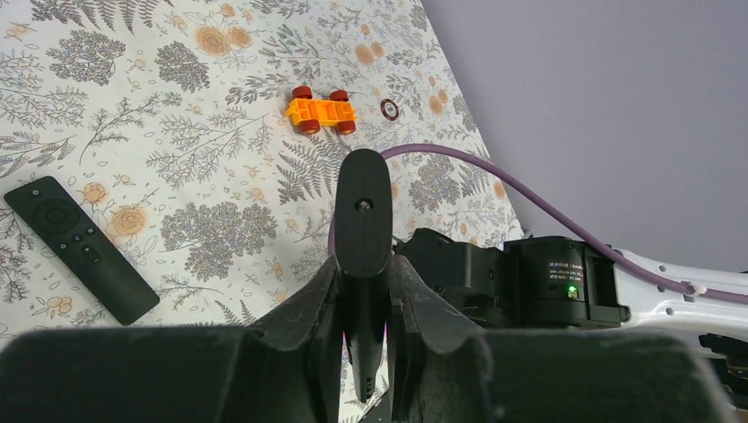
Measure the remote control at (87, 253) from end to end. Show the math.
Real size ~ 14.8 cm
Edge pixels: (26, 185), (142, 314)
Apparent size = sqrt((142 - 26)**2 + (314 - 185)**2) = 173 px
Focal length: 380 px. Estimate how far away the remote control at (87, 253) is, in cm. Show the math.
Distance = focal length * real size / apparent size = 380 * 14.8 / 173 = 32.5 cm
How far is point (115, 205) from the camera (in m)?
0.373
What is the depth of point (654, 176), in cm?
68.7
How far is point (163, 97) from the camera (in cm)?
42.6
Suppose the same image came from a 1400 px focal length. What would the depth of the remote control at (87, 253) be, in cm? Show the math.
Distance = focal length * real size / apparent size = 1400 * 14.8 / 173 = 119.8 cm
